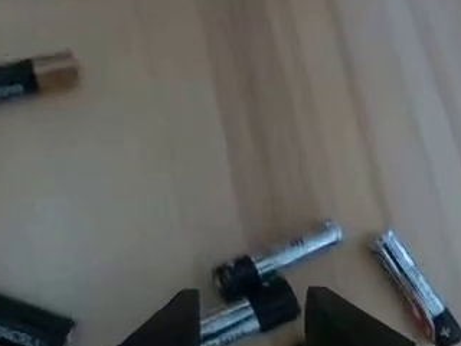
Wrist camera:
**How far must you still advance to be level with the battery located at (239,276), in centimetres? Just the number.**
3.4

